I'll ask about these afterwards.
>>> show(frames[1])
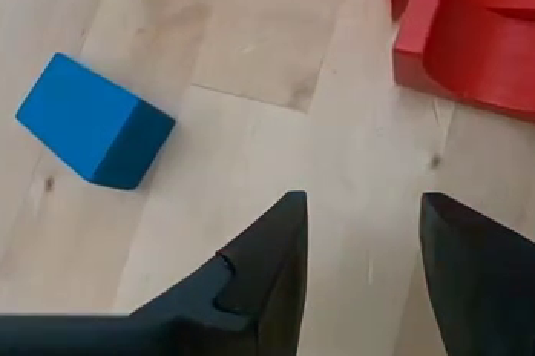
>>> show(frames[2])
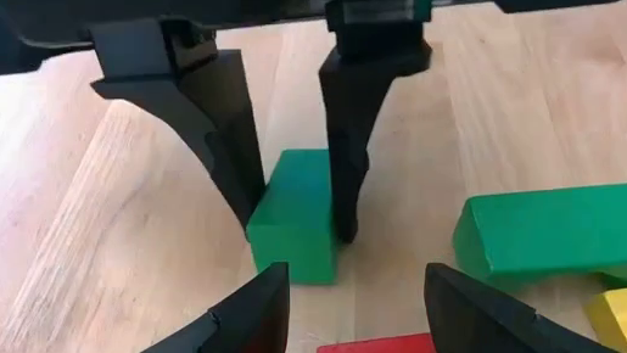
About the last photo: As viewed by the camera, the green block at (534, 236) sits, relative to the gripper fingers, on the right.
